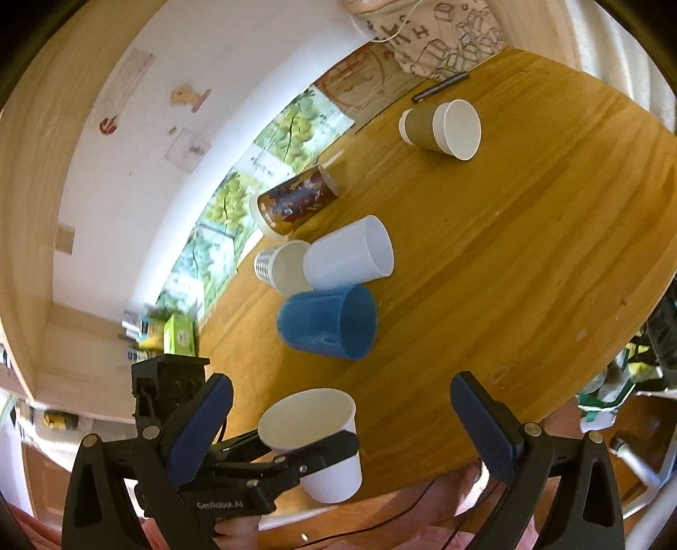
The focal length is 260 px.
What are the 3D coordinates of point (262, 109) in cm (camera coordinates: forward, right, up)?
(35.7, -14.2, 33.2)

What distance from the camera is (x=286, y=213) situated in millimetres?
344

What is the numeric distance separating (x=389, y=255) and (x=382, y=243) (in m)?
0.015

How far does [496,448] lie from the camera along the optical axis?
0.066 m

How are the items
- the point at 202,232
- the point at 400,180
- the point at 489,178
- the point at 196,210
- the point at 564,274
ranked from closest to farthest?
1. the point at 564,274
2. the point at 489,178
3. the point at 400,180
4. the point at 196,210
5. the point at 202,232

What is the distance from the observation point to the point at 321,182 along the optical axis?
0.324m

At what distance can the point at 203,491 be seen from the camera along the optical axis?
8.9cm

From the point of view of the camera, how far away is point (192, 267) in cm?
56.1

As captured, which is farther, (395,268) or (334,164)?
(334,164)

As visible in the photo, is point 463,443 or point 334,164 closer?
point 463,443

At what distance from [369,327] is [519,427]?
0.203 metres

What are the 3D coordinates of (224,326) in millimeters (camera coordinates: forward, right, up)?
(476, -232, -57)

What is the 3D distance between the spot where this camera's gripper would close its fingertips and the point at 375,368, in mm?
138

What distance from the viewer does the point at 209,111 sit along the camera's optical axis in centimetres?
32.0

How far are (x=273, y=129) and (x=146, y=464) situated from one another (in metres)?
0.504

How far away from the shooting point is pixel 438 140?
227mm

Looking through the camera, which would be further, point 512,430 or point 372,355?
point 372,355

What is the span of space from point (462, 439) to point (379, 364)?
11.2 centimetres

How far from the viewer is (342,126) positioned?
41.3cm

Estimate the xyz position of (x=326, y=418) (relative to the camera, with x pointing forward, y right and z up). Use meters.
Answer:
(0.162, -0.011, -0.081)

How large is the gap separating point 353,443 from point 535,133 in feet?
1.164

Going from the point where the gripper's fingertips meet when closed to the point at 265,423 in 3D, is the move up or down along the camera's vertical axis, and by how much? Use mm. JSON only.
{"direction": "down", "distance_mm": 55}

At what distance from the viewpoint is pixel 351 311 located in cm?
25.0

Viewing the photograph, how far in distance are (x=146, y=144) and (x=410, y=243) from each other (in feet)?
1.562

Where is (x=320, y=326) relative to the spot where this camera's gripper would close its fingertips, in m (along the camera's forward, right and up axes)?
(0.113, -0.022, 0.010)

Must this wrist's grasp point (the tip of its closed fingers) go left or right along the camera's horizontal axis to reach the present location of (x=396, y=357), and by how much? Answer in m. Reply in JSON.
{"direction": "right", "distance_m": 0.052}

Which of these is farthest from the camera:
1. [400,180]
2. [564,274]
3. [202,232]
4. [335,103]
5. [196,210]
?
[202,232]
